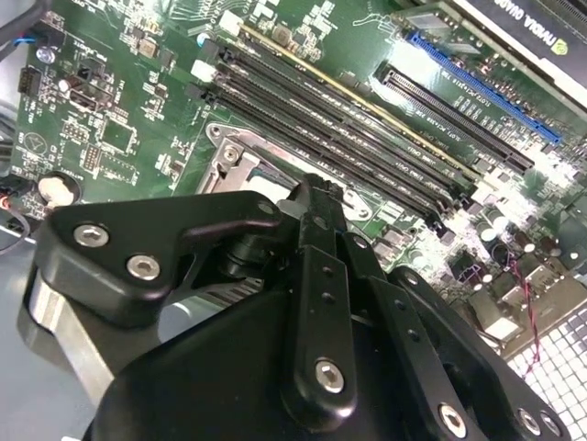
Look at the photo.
Please determine how far apart the surface at (194, 232) and the surface at (226, 243) are.
1.9 cm

Please determine how far apart the surface at (331, 28) and the surface at (326, 157) are.
6.0 cm

Please determine how far apart the surface at (290, 207) and the surface at (404, 383) are.
7.3 cm

I'm checking: the surface at (331, 28) further than 7 cm from the camera? (yes/no)
Yes

Is the surface at (194, 232) or the surface at (326, 157) the nearer one?
The surface at (194, 232)

Give me the depth of the surface at (226, 243).
10.5 cm

how far away is the surface at (433, 310) from the camera in this shot
10.4 cm

So which is further, the surface at (290, 207) or the surface at (404, 383)?
The surface at (290, 207)

